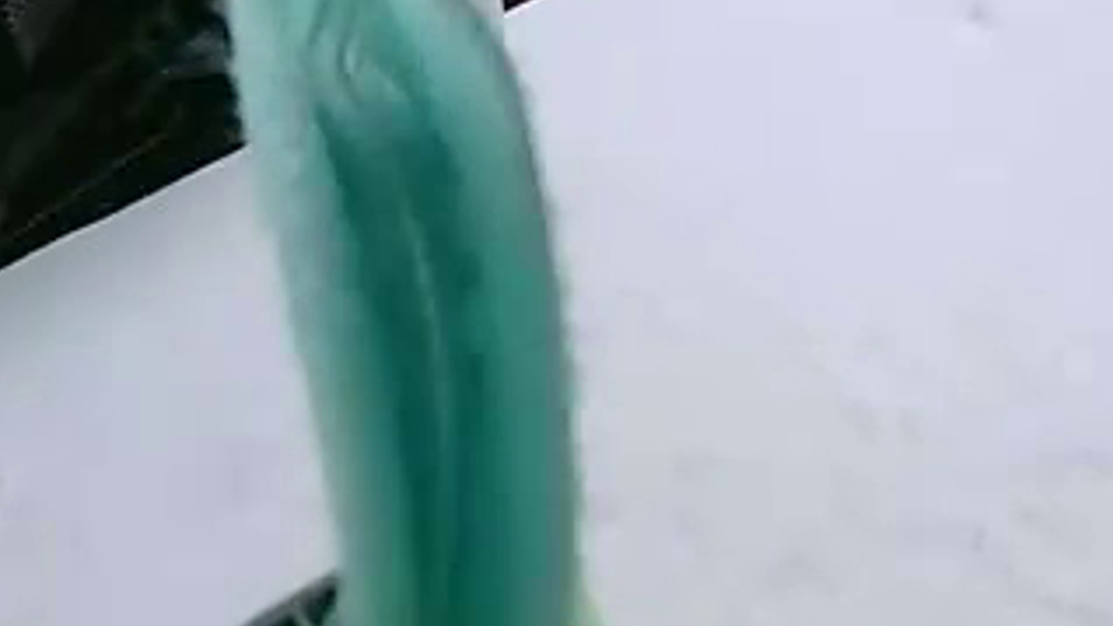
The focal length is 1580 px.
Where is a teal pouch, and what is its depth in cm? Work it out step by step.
Location: (383, 113)
Edge pixels: (323, 449), (567, 428)
Size in the image = √((567 - 323)² + (449 - 428)²) = 245 px
Physical size ≈ 1.8 cm
Depth = focal length · physical size / size in the image = 1580 · 1.8 / 245 = 11.6 cm
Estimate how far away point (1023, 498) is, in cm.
35.7
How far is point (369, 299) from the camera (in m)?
0.111
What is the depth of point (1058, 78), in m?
0.501
